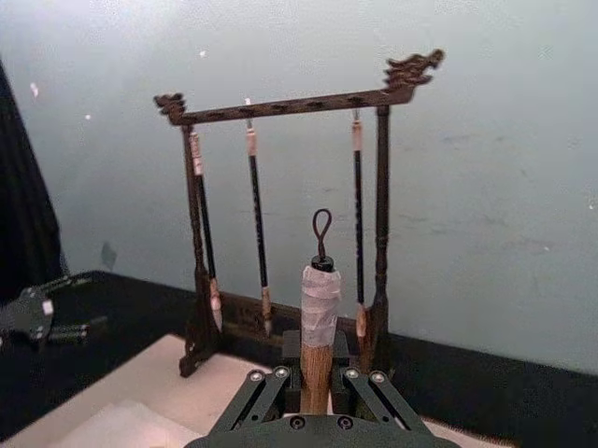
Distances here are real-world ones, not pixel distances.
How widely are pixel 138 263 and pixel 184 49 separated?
483 mm

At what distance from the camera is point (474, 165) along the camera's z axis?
0.45m

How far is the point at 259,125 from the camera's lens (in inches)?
23.02

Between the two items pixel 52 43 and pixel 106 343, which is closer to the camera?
pixel 106 343

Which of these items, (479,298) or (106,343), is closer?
(479,298)

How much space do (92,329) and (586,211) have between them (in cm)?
57.3

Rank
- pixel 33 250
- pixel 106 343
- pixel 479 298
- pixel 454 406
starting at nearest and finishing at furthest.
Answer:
1. pixel 454 406
2. pixel 479 298
3. pixel 106 343
4. pixel 33 250

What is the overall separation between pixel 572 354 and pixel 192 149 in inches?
20.82

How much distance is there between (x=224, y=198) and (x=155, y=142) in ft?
0.62

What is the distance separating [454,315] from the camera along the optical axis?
511 millimetres

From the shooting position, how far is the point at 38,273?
0.95 m

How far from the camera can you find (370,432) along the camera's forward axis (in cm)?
9.7

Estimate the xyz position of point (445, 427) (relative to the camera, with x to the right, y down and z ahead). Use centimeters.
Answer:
(15.4, 21.1, 38.0)

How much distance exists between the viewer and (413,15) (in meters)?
0.44

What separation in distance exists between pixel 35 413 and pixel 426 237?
1.802ft

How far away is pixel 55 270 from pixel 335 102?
98.6 centimetres

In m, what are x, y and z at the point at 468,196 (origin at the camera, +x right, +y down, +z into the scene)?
(0.216, -0.035, 0.461)

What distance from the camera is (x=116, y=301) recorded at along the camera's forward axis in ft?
2.48

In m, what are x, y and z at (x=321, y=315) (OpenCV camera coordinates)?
(0.009, 0.032, 0.130)

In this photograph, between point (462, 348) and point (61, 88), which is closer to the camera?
point (462, 348)

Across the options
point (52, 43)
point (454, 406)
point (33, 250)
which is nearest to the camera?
point (454, 406)

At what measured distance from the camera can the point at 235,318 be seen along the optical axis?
0.49 m

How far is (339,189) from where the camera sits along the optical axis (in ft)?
1.79
